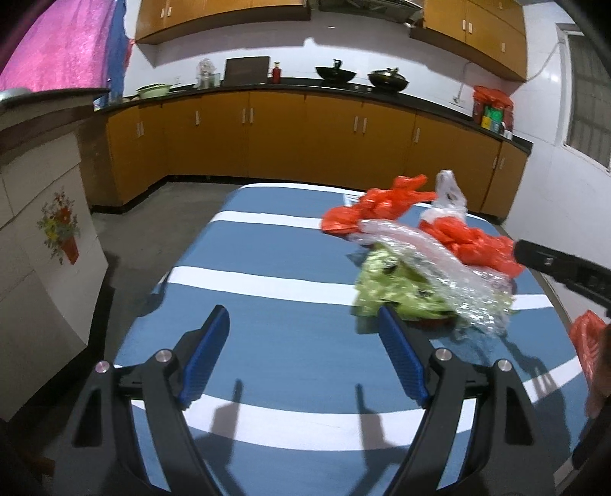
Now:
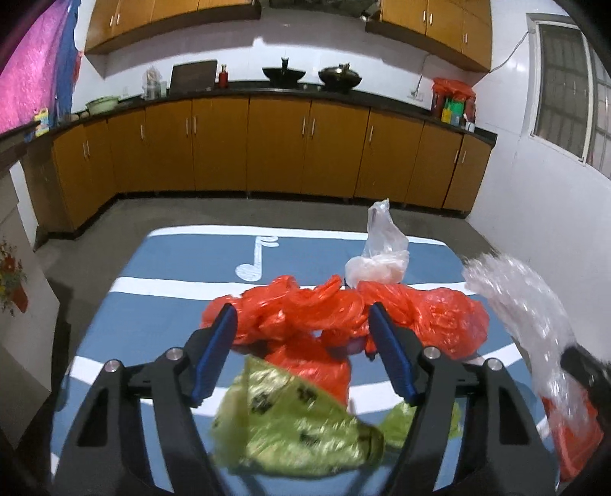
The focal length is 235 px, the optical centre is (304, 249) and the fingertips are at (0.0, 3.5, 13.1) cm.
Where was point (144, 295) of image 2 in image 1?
[252, 223]
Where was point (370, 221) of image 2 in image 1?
[439, 183]
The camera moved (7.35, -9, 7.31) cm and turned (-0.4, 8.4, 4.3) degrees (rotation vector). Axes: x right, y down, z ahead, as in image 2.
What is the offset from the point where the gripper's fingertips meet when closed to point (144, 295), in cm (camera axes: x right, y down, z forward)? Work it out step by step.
In image 1: (252, 223)
Lens distortion: too large to triangulate
Depth by eye ≈ 23.8 cm
Right of the camera ≈ -19.8 cm
Down from the camera ≈ 5.7 cm
From the fingertips = (right, down, depth) - fingertips = (-19.8, 5.7, 23.8) - (0.0, 3.5, 13.1) = (-19.8, 2.2, 10.7) cm
Between the fingers? no
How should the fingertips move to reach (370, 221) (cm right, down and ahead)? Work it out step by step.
In image 1: (439, 183)
Lens distortion: too large to triangulate
Depth by eye ≈ 28.0 cm
Right of the camera ≈ 8.2 cm
Down from the camera ≈ -3.4 cm
From the fingertips = (right, down, depth) - fingertips = (8.2, -3.4, 28.0) - (0.0, 3.5, 13.1) = (8.2, -6.9, 14.9) cm
Between the fingers? no
